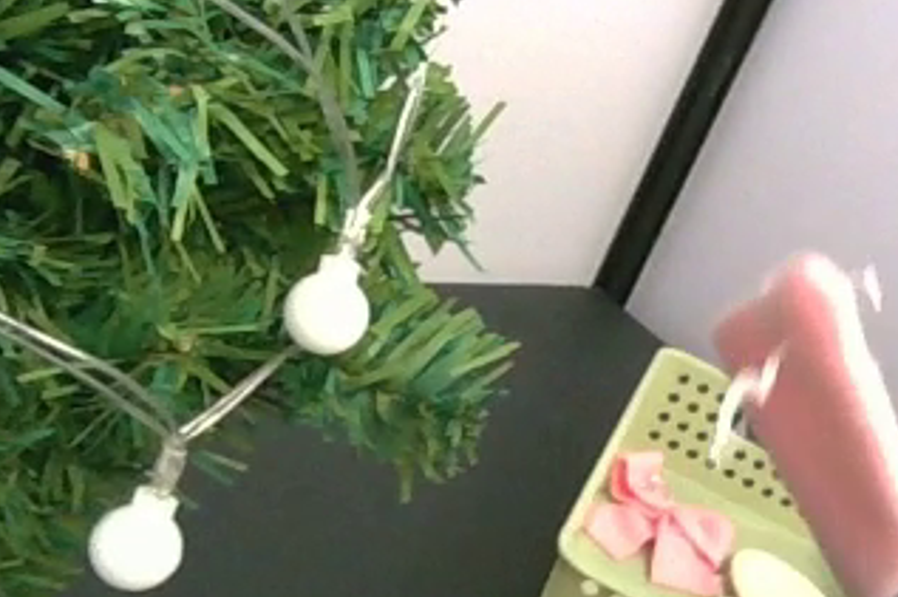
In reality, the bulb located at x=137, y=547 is 1.5 cm wide.
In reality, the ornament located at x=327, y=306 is 1.5 cm wide.
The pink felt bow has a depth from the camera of 70.5 cm.
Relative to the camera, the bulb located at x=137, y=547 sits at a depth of 19.4 cm.
